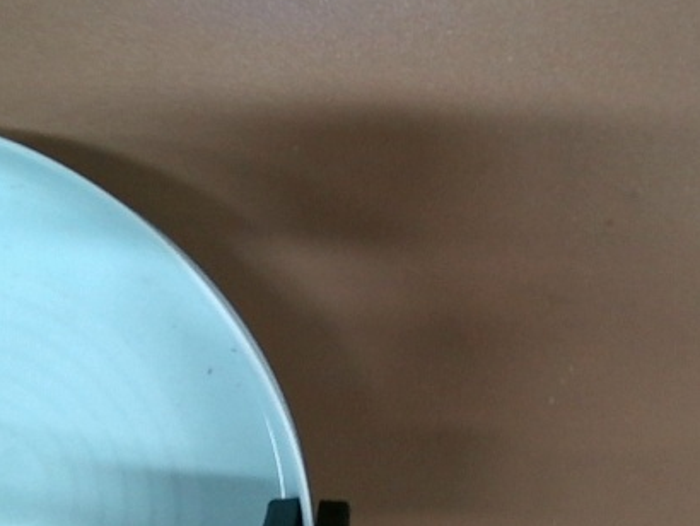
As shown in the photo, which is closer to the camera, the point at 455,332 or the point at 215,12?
the point at 215,12

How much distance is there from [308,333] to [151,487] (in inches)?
2.30

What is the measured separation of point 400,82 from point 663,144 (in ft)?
0.21

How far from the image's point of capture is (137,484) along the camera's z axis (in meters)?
0.17

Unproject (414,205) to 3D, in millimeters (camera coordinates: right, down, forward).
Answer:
(16, -14, 164)

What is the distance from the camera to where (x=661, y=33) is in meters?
0.15

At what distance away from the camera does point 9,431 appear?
0.569 ft

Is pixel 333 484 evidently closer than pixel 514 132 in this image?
No

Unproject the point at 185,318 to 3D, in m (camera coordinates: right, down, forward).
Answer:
(-0.039, 0.013, 0.158)

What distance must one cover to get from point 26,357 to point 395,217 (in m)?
0.10

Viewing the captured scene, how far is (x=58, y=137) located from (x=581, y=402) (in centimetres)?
15.1

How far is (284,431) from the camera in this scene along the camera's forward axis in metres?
0.15

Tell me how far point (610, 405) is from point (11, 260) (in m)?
0.16

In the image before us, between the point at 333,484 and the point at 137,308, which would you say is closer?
the point at 137,308

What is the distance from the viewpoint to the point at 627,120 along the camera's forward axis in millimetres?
158

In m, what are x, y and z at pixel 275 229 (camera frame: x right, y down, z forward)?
(-0.018, -0.008, 0.166)

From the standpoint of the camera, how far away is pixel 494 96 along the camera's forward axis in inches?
6.18

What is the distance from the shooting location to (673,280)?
0.554 feet

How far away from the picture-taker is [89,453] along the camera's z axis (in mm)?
172

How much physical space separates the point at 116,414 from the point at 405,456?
7.9 cm

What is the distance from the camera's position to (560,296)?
6.70 inches
